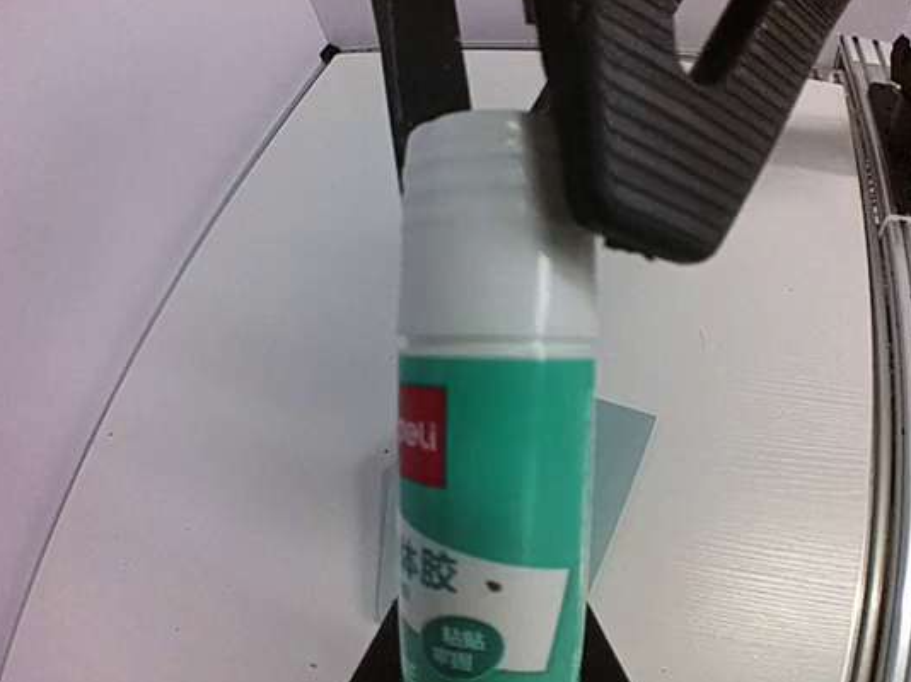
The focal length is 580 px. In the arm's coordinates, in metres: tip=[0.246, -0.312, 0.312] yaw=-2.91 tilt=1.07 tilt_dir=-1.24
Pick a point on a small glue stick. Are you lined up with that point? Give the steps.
Small glue stick: pixel (499, 265)
Going straight down, the gripper lands at: (491, 601)
Offset right in the image ≈ 0.013 m
Offset up in the image ≈ 0.021 m
Image right, in the arm's axes = (cos(yaw), sin(yaw)) = (cos(-2.91), sin(-2.91)) = (-0.973, -0.230)
Image up, in the arm's axes = (-sin(yaw), cos(yaw)) = (0.230, -0.973)
Move = offset right × image right + offset up × image up = 0.013 × (-0.973, -0.230) + 0.021 × (0.230, -0.973) = (-0.008, -0.023) m
Goal = tip + move = (0.246, -0.312) + (-0.008, -0.023) = (0.238, -0.335) m
Length of the move = √((-0.008)² + (-0.023)²) = 0.024 m
Lined up (within 0.02 m)? 0.024 ≥ 0.02, so no
